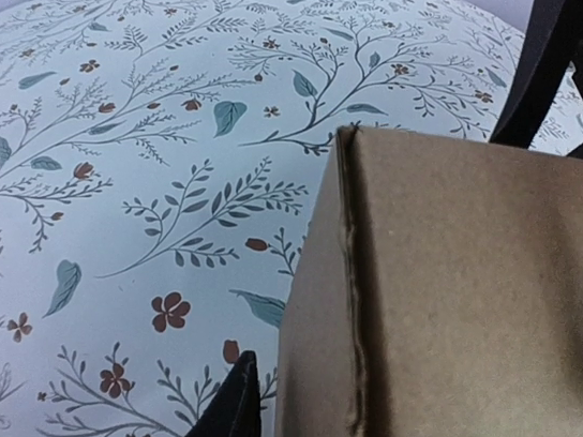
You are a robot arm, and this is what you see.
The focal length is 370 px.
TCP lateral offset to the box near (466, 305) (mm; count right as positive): 21
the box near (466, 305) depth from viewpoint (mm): 41
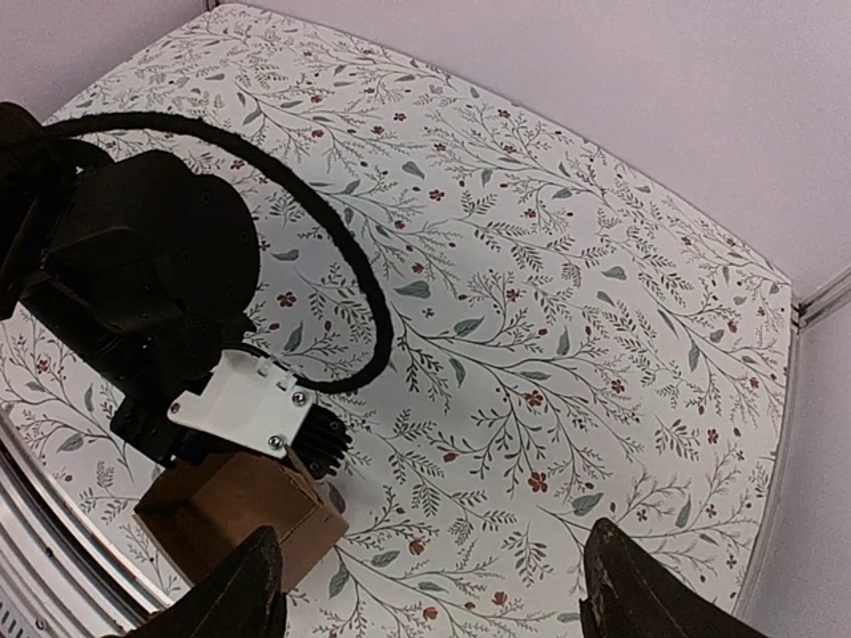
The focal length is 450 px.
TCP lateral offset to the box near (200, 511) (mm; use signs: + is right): -184
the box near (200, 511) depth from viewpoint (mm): 311
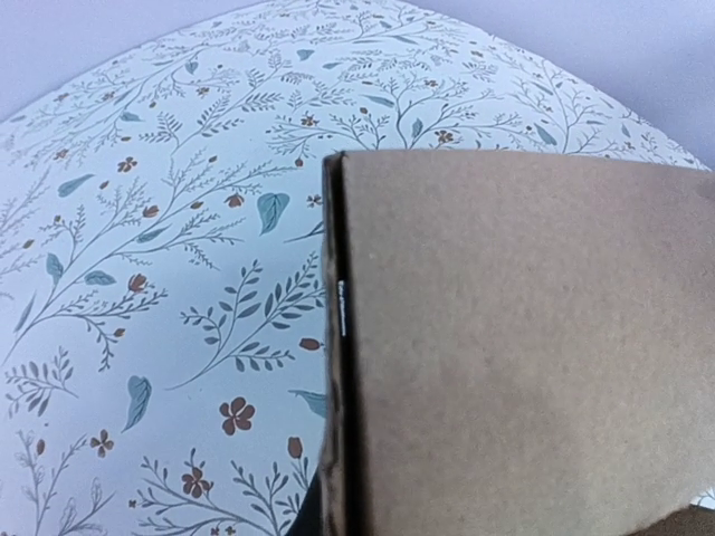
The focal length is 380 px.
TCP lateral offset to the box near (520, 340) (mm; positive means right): 21
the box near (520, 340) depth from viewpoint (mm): 44
